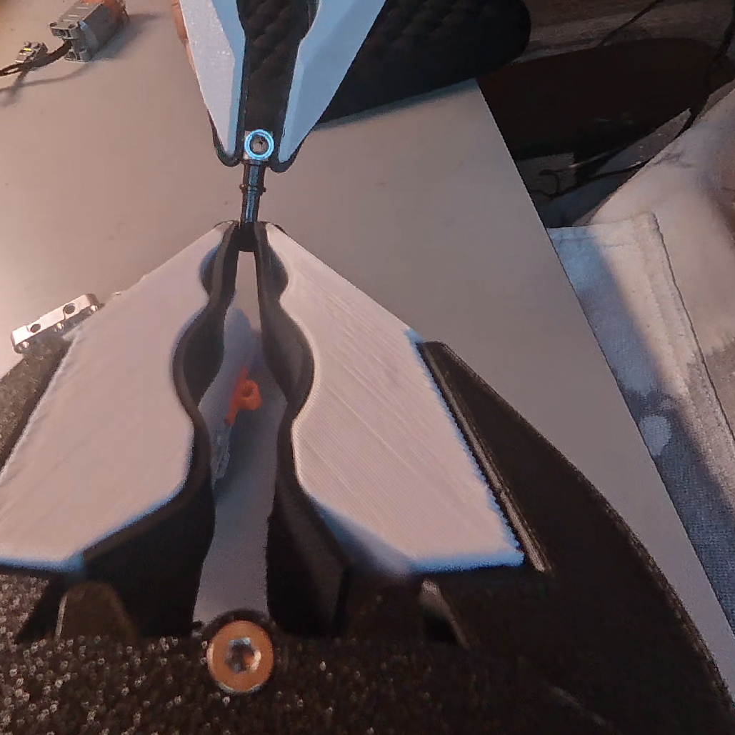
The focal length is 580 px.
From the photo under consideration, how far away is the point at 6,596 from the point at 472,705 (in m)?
0.05

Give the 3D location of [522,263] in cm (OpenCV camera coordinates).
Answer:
(6.0, -4.4, 24.4)

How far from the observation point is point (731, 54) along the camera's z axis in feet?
4.74

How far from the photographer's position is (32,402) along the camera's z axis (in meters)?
0.08

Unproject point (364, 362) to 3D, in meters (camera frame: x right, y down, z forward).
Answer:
(-0.001, -0.001, 0.094)

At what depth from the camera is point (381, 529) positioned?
0.07 meters

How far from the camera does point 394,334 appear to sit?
0.10 meters

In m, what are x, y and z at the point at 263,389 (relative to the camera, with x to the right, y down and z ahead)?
(-0.040, 0.007, 0.215)

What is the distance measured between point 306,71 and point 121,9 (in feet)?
1.04

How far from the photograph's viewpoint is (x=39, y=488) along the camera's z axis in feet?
0.22

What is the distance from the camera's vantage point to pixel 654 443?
0.750ft

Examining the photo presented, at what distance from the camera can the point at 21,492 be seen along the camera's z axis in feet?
0.22

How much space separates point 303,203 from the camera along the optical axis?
0.26 metres

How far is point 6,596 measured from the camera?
0.06 meters
